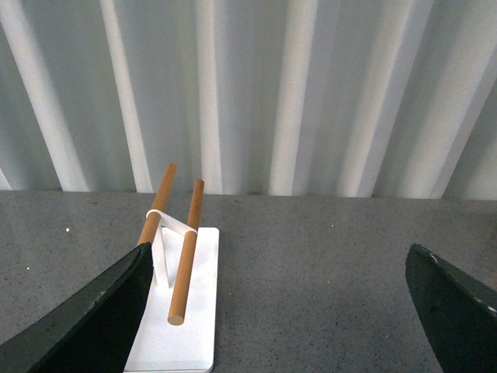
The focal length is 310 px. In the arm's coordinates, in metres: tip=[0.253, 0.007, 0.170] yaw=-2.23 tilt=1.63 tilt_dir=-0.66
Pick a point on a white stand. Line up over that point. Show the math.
White stand: pixel (165, 347)
Spot straight below the gripper: below the picture
Gap right in the picture ≈ -0.098 m
Gap up in the picture ≈ 0.163 m
Picture right, in the arm's axes = (cos(yaw), sin(yaw)) = (cos(-2.23), sin(-2.23)) = (-0.612, -0.790)
Picture up, in the arm's axes = (-sin(yaw), cos(yaw)) = (0.790, -0.612)
Move = gap right × picture right + gap up × picture up = -0.098 × (-0.612, -0.790) + 0.163 × (0.790, -0.612) = (0.189, -0.022) m
Target = tip + move = (0.253, 0.007) + (0.189, -0.022) = (0.442, -0.015) m
Distance to move = √(0.189² + (-0.022)²) = 0.190 m
Lined up before the move (within 0.02 m)? 0.190 ≥ 0.02, so no
